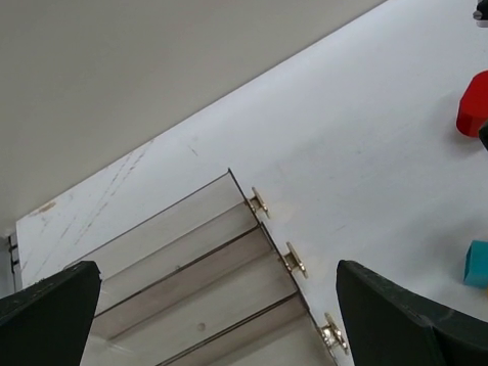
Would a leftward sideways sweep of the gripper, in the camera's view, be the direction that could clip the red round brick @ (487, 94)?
no
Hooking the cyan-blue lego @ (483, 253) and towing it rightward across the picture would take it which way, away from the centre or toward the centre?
away from the centre
